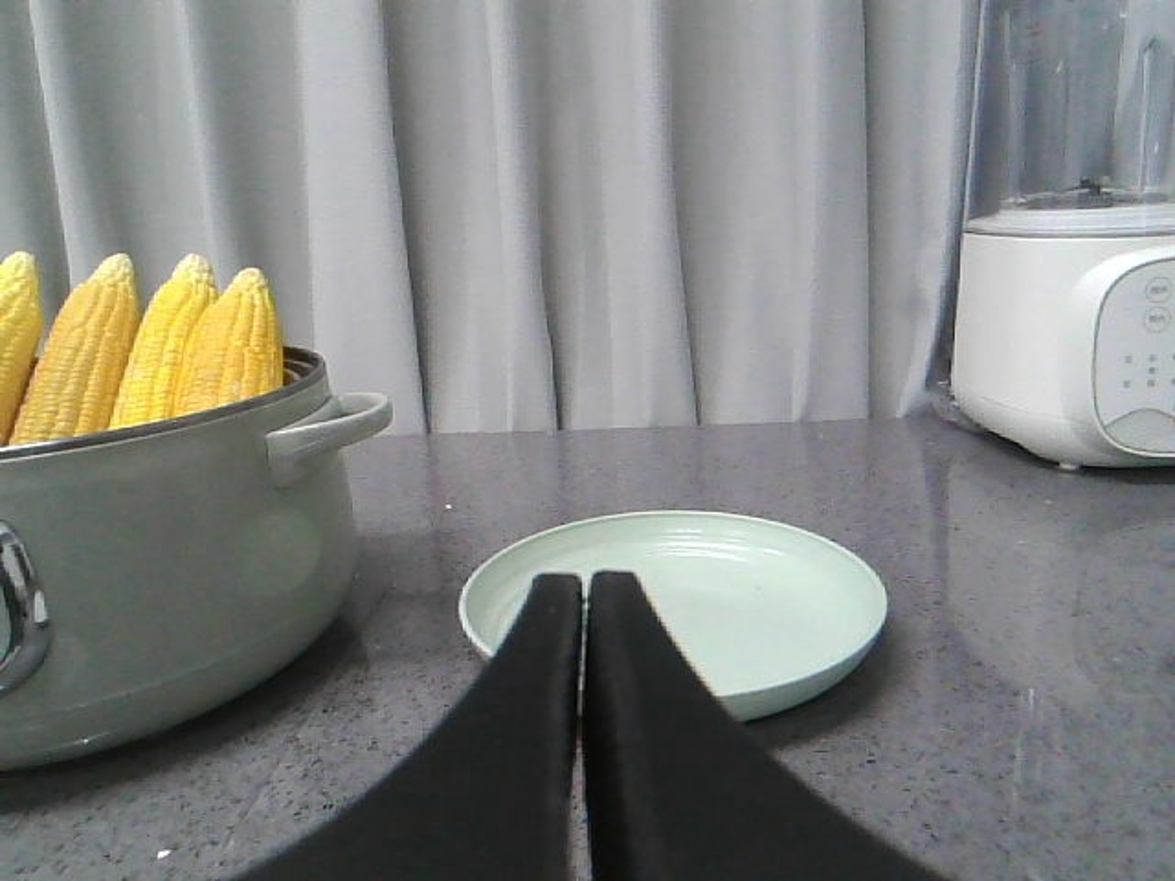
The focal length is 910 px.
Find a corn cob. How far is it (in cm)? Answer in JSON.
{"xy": [92, 334], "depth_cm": 48.0}
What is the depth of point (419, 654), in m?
0.44
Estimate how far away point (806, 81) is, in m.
0.75
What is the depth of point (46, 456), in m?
0.32
